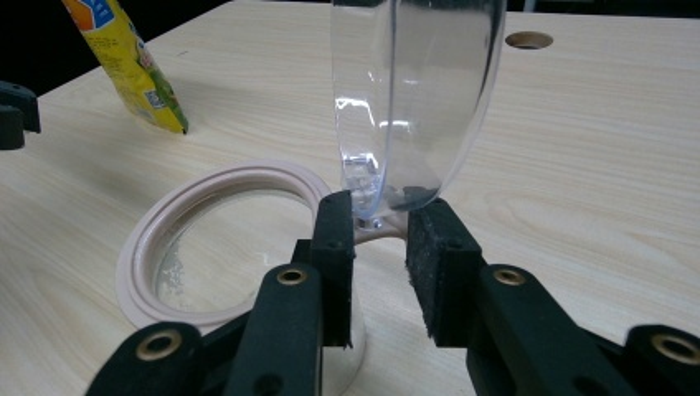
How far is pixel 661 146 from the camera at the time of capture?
0.847 ft

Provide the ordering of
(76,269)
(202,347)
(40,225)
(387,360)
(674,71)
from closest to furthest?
(202,347)
(387,360)
(76,269)
(40,225)
(674,71)

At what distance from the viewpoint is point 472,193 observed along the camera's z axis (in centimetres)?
24.9

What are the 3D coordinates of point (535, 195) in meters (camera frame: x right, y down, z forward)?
(0.125, -0.002, 0.240)

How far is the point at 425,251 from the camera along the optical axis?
0.286 feet

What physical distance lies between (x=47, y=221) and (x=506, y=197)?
0.355 meters

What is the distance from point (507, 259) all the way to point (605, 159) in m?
0.121

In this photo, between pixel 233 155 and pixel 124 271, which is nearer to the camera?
pixel 124 271

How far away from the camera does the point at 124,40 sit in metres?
0.300

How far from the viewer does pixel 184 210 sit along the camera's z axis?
0.146 meters

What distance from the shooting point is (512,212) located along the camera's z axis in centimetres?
23.3

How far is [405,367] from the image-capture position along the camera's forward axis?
17.5 centimetres

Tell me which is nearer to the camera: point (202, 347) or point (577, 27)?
point (202, 347)

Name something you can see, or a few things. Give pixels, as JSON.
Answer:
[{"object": "lid", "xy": [413, 99]}]

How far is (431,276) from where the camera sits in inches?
3.22

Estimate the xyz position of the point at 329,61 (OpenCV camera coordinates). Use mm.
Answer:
(-24, -162, 426)

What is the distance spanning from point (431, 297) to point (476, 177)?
0.196 meters

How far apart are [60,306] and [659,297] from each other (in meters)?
0.346
